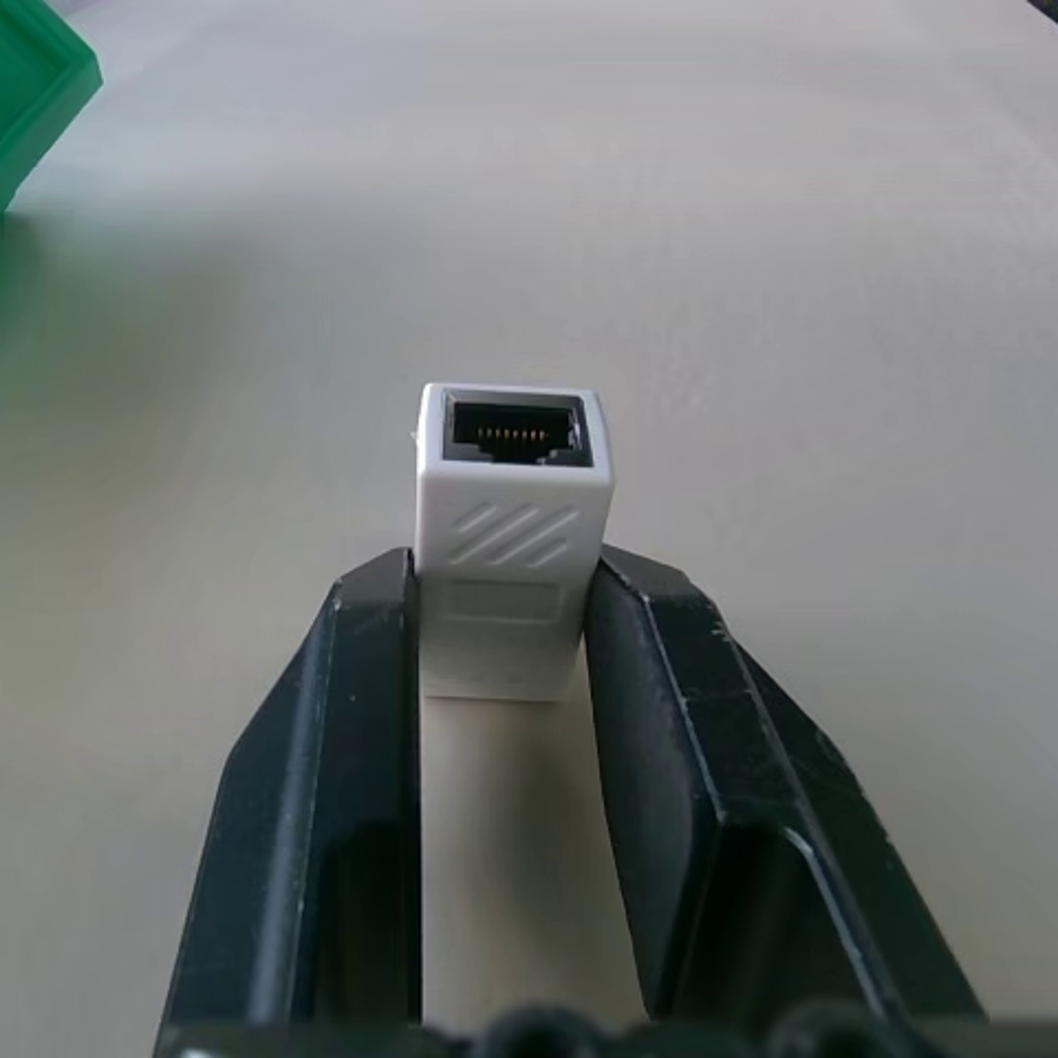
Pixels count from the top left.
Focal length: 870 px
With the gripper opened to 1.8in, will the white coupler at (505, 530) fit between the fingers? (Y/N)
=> Y
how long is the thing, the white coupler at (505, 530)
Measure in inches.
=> 1.5
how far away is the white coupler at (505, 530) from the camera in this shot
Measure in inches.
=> 3.5
